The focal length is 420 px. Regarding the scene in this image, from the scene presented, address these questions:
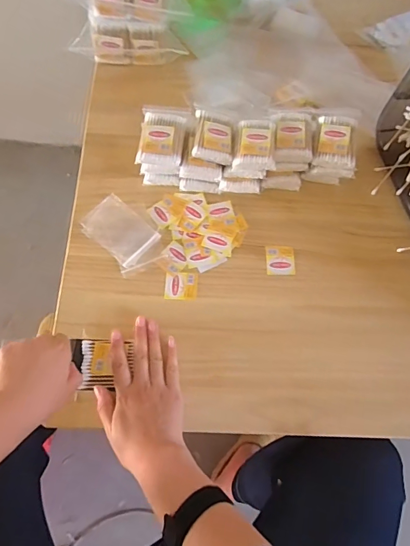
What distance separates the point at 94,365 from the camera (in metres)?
0.526

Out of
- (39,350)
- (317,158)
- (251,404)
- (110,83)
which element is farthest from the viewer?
(110,83)

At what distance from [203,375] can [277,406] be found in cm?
10.1

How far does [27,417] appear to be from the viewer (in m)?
0.412

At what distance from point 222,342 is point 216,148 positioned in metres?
0.262

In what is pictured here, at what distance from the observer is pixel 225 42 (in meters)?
0.682

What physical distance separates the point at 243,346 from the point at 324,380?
11.5cm

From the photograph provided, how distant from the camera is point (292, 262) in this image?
584mm

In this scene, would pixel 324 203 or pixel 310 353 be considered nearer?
pixel 310 353

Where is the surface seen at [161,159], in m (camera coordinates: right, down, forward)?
(-0.060, -0.153, 0.565)

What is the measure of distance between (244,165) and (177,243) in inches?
5.57

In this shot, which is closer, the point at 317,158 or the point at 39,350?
the point at 39,350

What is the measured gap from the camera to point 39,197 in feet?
3.716

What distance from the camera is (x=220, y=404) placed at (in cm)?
51.6

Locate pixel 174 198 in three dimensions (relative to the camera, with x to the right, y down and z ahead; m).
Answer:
(-0.046, -0.109, 0.613)

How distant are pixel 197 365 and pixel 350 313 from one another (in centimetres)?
22.5

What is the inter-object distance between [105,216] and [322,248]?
12.32 inches

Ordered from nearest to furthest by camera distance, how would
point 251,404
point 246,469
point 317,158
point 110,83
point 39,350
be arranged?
point 39,350 → point 251,404 → point 317,158 → point 110,83 → point 246,469

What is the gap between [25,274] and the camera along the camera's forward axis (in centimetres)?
110.5

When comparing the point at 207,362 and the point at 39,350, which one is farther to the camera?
the point at 207,362

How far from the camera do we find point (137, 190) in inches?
24.41

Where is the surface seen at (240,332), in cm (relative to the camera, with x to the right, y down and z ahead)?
(4.7, 7.8, 55.4)

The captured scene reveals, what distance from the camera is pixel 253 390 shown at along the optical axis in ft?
1.742
